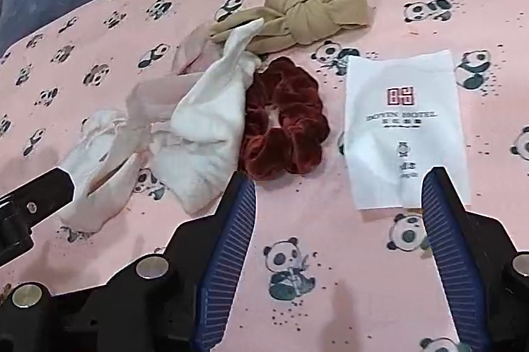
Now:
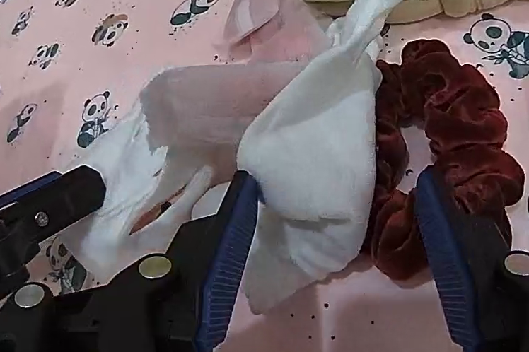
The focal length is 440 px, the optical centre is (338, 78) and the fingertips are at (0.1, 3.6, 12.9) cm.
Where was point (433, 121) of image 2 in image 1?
[277, 97]
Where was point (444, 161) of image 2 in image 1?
[279, 115]
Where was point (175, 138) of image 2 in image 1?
[141, 120]
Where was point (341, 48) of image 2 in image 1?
[221, 59]
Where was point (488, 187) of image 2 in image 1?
[303, 126]
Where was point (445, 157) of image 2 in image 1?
[279, 112]
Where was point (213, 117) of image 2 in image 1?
[160, 104]
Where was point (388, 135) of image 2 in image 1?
[256, 109]
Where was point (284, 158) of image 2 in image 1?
[196, 119]
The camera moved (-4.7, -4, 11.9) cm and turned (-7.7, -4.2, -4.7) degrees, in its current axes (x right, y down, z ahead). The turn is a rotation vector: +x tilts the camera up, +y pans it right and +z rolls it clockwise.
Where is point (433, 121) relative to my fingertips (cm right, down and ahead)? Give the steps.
In image 1: (277, 97)
Lens distortion: small
Corrected for the turn = (277, 97) rotated by (7.7, 4.2, 4.7) degrees = (311, 34)
Shift in x = 311 - 433 = -122 px
Pixels from centre = 311 - 338 = -27 px
Depth = (focal length · move right - pixels from centre · move ahead) / shift = (440 · (-4.7) - (-27) · 11.9) / (-122) = (-2068 - (-321.3)) / (-122) = -1746.7 / (-122) = 14.3 cm
Right of the camera = (x - centre x) · depth / focal length = (433 - 338) · 14.3 / 440 = 3.1 cm
Down from the camera = (y - centre y) · depth / focal length = (121 - 78) · 14.3 / 440 = 1.4 cm
From the fingertips = (right, down, depth) - fingertips = (3.1, 1.4, 14.3) - (0.1, 3.6, 12.9) = (3.0, -2.2, 1.4) cm
If I closed now, would that point be between the fingertips? no
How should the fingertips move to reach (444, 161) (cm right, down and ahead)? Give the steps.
In image 1: (279, 115)
Lens distortion: small
Corrected for the turn = (279, 115) rotated by (7.7, 4.2, 4.7) degrees = (311, 52)
Shift in x = 311 - 444 = -133 px
Pixels from centre = 311 - 338 = -27 px
Depth = (focal length · move right - pixels from centre · move ahead) / shift = (440 · (-4.7) - (-27) · 11.9) / (-133) = (-2068 - (-321.3)) / (-133) = -1746.7 / (-133) = 13.1 cm
Right of the camera ≈ 3.3 cm
Down from the camera ≈ 2.6 cm
From the fingertips = (right, down, depth) - fingertips = (3.3, 2.6, 13.1) - (0.1, 3.6, 12.9) = (3.2, -1.0, 0.2) cm
If I closed now, would that point be between the fingertips? maybe
